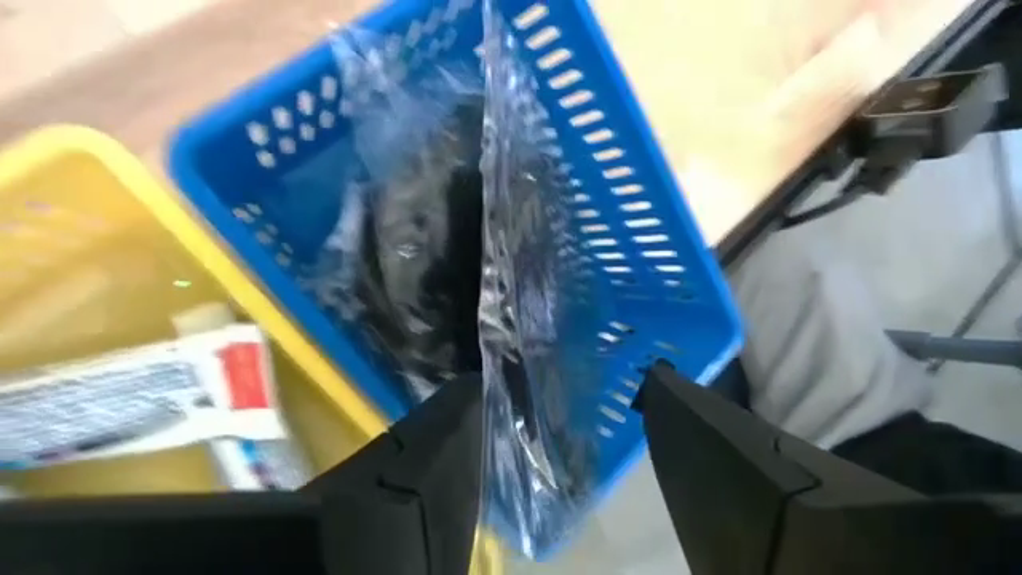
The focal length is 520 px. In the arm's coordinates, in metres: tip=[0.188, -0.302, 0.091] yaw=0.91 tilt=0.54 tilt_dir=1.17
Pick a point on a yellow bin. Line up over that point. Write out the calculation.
Yellow bin: pixel (96, 226)
Going straight down, the gripper lands at: (414, 297)
Gap right in the image ≈ -0.091 m
Gap up in the image ≈ 0.031 m
Image right, in the arm's axes = (cos(yaw), sin(yaw)) = (cos(0.91), sin(0.91)) = (0.614, 0.790)
Image up, in the arm's axes = (-sin(yaw), cos(yaw)) = (-0.790, 0.614)
Move = gap right · image right + gap up · image up = -0.091 · (0.614, 0.790) + 0.031 · (-0.790, 0.614) = (-0.080, -0.053) m
Goal = tip + move = (0.188, -0.302) + (-0.080, -0.053) = (0.108, -0.355) m
Distance to move = √((-0.080)² + (-0.053)²) = 0.096 m
Lined up already (within 0.02 m)? 0.096 ≥ 0.02, so no
